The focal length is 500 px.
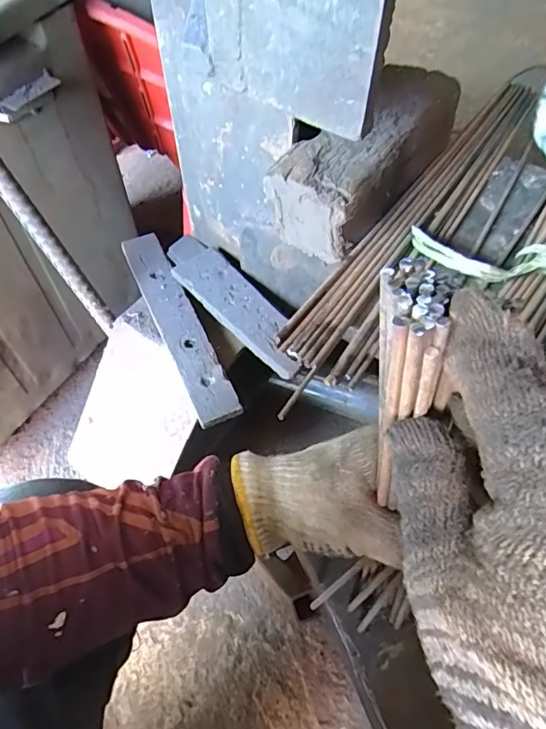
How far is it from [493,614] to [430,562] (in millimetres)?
27

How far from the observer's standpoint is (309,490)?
11.86 inches

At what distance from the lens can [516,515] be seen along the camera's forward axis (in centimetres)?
15.3

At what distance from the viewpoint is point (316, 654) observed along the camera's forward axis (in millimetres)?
644

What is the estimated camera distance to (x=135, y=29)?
621 mm

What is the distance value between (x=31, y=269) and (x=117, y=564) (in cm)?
49.7

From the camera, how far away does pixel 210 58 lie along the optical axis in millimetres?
346

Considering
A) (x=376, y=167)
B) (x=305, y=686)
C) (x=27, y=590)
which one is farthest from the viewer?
(x=305, y=686)

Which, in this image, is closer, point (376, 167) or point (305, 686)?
point (376, 167)

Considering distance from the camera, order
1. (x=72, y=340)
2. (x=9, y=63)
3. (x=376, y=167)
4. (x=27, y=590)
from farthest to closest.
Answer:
1. (x=72, y=340)
2. (x=9, y=63)
3. (x=376, y=167)
4. (x=27, y=590)

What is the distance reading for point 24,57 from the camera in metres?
0.538

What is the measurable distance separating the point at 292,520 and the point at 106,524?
11.2 cm

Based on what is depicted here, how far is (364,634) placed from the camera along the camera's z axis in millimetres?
399

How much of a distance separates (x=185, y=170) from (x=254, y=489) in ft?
1.380

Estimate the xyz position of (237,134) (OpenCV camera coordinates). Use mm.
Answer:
(-35, -225, 491)

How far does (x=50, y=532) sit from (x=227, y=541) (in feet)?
0.342

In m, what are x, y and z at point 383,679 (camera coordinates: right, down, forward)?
(0.084, 0.240, 0.382)

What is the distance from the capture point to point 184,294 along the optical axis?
622 mm

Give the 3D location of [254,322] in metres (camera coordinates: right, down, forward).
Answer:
(-0.022, -0.049, 0.581)

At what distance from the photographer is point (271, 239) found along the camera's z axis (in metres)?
0.554

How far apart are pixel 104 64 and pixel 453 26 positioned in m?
1.289

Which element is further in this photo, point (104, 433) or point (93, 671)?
point (104, 433)

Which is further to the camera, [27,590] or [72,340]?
[72,340]
